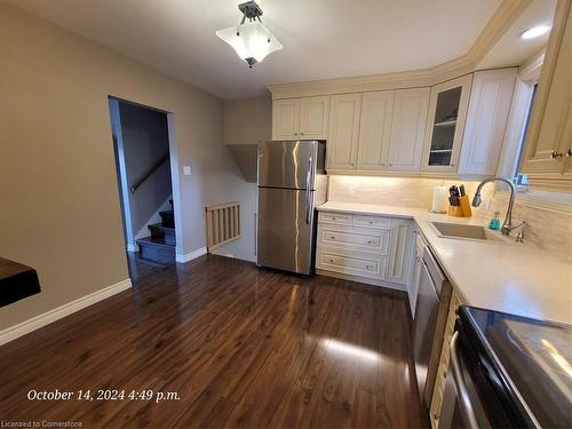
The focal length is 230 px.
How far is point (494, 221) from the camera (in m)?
1.892
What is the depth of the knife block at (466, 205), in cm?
239.3
